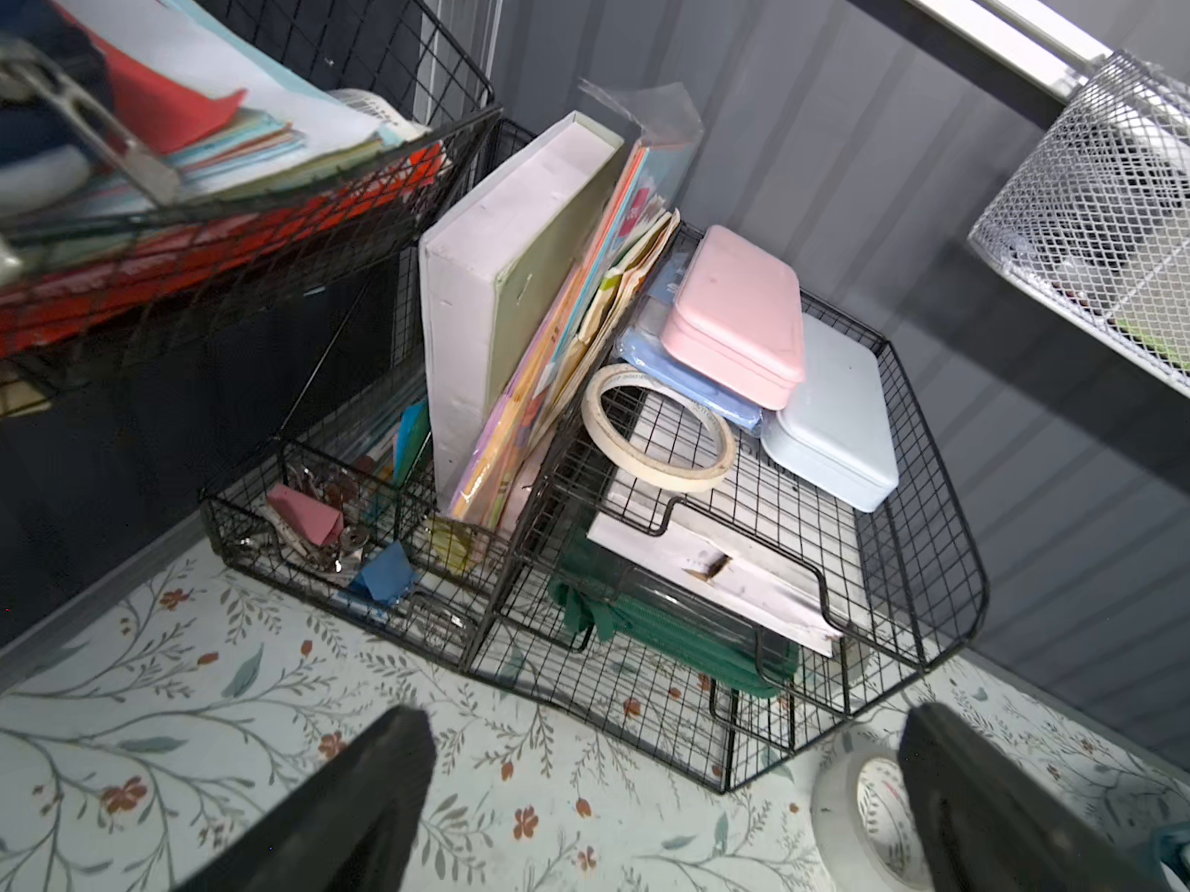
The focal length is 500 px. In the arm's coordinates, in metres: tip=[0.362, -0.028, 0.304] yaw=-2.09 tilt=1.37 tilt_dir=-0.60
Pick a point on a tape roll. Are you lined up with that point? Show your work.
Tape roll: at (677, 478)
Where the gripper would land if lowered straight down: below the picture
Error right in the picture ~ 0.038 m
Error up in the picture ~ 0.147 m
Picture right, in the arm's axes = (cos(yaw), sin(yaw)) = (cos(-2.09), sin(-2.09)) = (-0.496, -0.868)
Picture up, in the arm's axes = (-sin(yaw), cos(yaw)) = (0.868, -0.496)
Move = error right * picture right + error up * picture up = 0.038 * (-0.496, -0.868) + 0.147 * (0.868, -0.496) = (0.109, -0.106) m
New position = tip + move = (0.362, -0.028) + (0.109, -0.106) = (0.471, -0.134) m
Distance to move = sqrt(0.109**2 + (-0.106)**2) = 0.152 m
Lined up (within 0.02 m)? 0.152 >= 0.02, so no
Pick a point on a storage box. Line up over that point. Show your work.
Storage box: at (732, 332)
Where the gripper would land if lowered straight down: below the picture
Error right in the picture ~ 0.051 m
Error up in the picture ~ 0.215 m
Picture right, in the arm's axes = (cos(yaw), sin(yaw)) = (cos(-2.09), sin(-2.09)) = (-0.496, -0.868)
Picture up, in the arm's axes = (-sin(yaw), cos(yaw)) = (0.868, -0.496)
Move = error right * picture right + error up * picture up = 0.051 * (-0.496, -0.868) + 0.215 * (0.868, -0.496) = (0.161, -0.151) m
New position = tip + move = (0.362, -0.028) + (0.161, -0.151) = (0.523, -0.179) m
Distance to move = sqrt(0.161**2 + (-0.151)**2) = 0.221 m
Already lined up (within 0.02 m)? 0.221 >= 0.02, so no
